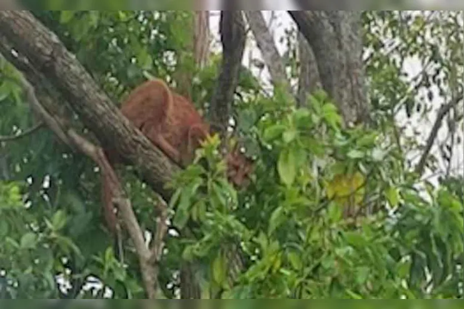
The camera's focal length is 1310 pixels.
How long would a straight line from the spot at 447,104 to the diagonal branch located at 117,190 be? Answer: Roughly 174 cm.
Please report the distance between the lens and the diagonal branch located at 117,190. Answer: Approximately 442 cm.
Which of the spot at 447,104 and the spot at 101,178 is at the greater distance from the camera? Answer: My answer is the spot at 447,104.
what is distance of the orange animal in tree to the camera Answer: Approximately 480 cm.
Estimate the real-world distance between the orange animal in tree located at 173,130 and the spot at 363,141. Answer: Best guess: 94 cm.
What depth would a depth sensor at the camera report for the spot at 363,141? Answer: 411 cm, roughly.
